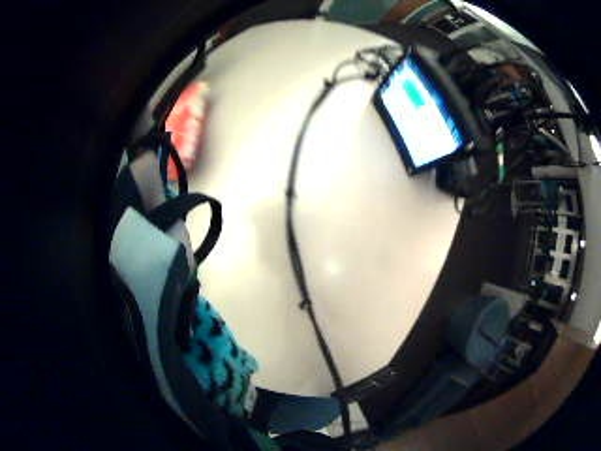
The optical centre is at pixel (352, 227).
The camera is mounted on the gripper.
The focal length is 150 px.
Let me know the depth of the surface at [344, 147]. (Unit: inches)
6.7 in

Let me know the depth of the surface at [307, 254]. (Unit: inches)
6.2 in

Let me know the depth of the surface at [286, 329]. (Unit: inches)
5.9 in

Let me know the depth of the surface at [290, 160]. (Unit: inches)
5.9 in

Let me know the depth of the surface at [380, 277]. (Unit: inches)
7.0 in

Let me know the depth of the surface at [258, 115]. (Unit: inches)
5.2 in

